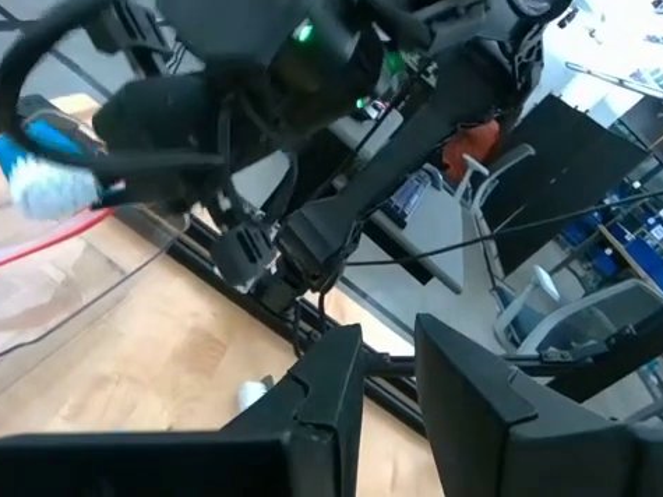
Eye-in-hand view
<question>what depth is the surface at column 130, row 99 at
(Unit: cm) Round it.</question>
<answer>21</answer>
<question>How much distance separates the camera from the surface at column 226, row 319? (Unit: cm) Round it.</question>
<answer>53</answer>
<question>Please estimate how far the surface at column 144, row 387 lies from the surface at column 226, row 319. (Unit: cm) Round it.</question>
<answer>14</answer>
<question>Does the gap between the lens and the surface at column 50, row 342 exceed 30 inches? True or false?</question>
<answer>False</answer>
